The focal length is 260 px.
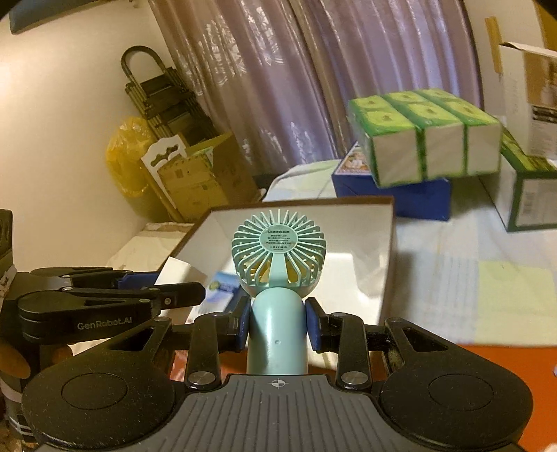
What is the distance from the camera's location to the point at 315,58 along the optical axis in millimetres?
1134

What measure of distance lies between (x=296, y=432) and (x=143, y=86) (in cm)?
198.4

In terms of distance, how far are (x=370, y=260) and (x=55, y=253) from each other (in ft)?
5.267

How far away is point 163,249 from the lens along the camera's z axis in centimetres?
130.4

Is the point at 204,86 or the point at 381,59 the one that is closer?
the point at 381,59

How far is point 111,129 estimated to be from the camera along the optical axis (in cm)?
130.8

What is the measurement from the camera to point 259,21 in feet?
3.668

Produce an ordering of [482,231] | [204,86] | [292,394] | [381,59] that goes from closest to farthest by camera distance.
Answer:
[292,394]
[482,231]
[381,59]
[204,86]

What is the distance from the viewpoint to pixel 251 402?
4.9 centimetres

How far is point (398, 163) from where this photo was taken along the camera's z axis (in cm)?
36.6

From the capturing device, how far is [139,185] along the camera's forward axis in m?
1.393

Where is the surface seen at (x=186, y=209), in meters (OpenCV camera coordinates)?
(-0.511, -0.164, 1.387)

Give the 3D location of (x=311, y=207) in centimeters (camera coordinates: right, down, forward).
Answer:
(5.3, -5.0, 40.4)

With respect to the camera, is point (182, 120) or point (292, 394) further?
point (182, 120)

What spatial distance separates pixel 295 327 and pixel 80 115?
1.754 m

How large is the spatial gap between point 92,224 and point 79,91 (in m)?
0.857

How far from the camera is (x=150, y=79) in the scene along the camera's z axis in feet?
4.810

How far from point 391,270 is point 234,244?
20.4 cm

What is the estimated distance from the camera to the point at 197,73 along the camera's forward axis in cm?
156.2

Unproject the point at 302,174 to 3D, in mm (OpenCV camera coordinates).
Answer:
(69, -185, 728)

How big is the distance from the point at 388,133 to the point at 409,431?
384 millimetres

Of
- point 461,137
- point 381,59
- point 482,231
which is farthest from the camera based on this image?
point 381,59

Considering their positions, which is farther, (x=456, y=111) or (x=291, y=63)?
(x=291, y=63)
